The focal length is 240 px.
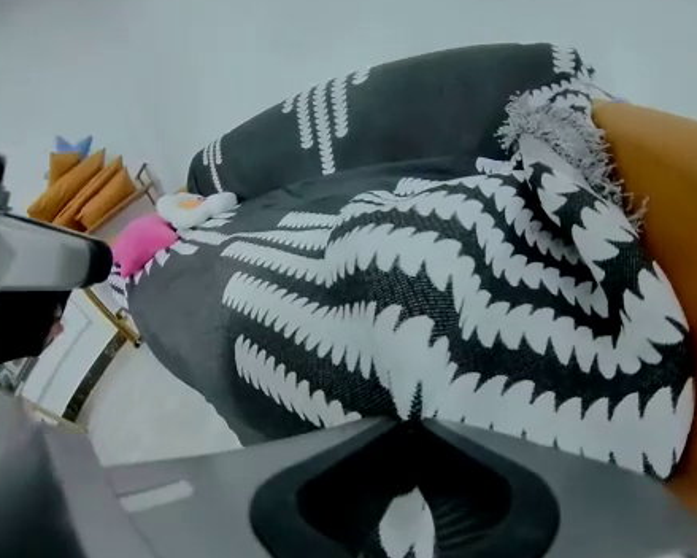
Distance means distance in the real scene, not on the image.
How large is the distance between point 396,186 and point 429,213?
28.7 centimetres

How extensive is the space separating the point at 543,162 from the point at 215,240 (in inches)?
27.78

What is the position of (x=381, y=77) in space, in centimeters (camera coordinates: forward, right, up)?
(48.1, 5.0, 47.8)

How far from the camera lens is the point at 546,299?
5.50 inches

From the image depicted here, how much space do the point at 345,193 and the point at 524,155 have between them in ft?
1.206

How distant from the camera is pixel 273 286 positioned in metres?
0.287

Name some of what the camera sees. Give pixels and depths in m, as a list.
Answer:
- blanket [456,312]: 0.141 m

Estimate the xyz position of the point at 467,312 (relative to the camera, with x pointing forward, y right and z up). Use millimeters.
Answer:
(143, 78, -22)

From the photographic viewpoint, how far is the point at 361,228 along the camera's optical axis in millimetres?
189

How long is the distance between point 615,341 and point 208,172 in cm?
134.8

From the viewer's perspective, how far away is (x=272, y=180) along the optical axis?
32.07 inches

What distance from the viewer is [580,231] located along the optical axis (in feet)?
0.400

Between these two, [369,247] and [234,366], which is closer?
[369,247]

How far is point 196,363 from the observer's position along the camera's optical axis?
30.1 cm

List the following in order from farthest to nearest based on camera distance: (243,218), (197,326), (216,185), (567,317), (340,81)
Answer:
(216,185)
(243,218)
(340,81)
(197,326)
(567,317)

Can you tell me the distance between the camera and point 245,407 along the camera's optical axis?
0.231 m

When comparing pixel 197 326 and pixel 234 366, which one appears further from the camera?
pixel 197 326

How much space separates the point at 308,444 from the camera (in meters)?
0.075
